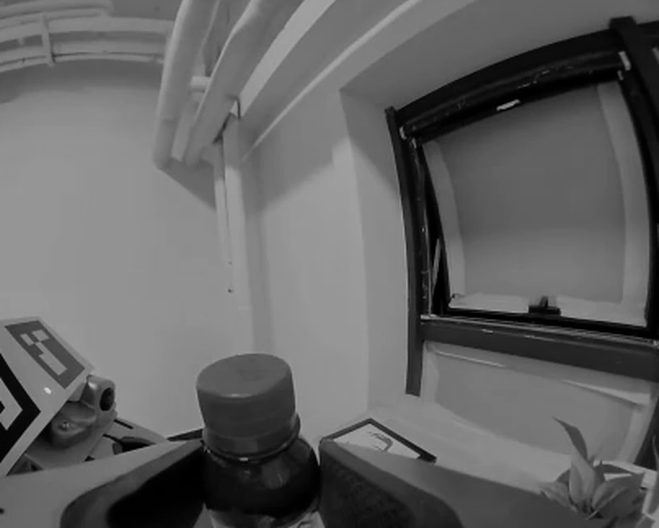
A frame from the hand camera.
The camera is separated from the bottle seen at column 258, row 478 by 6 cm.
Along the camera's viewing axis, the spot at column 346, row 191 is 90 cm out.
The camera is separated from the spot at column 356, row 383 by 85 cm.
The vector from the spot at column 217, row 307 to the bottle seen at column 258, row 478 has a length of 170 cm.
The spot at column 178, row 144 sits 136 cm from the camera.
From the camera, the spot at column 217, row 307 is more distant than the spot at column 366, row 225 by 70 cm.
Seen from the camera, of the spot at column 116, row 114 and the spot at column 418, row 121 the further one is the spot at column 116, row 114.
